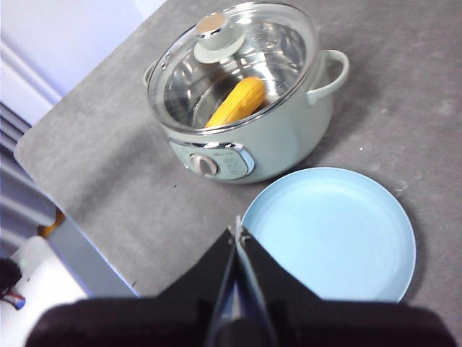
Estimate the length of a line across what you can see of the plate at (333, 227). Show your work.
Real size: about 19.0 cm
Opposite edges: (275, 181), (407, 286)
Apparent size = sqrt((407 - 275)^2 + (286 - 181)^2) = 169 px
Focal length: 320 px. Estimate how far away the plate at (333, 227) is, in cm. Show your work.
Depth = focal length * real size / apparent size = 320 * 19.0 / 169 = 36.0 cm
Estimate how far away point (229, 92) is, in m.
0.534
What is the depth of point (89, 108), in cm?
74.1
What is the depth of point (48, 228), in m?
1.569
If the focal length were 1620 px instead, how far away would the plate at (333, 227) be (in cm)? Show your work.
Depth = focal length * real size / apparent size = 1620 * 19.0 / 169 = 182.1 cm
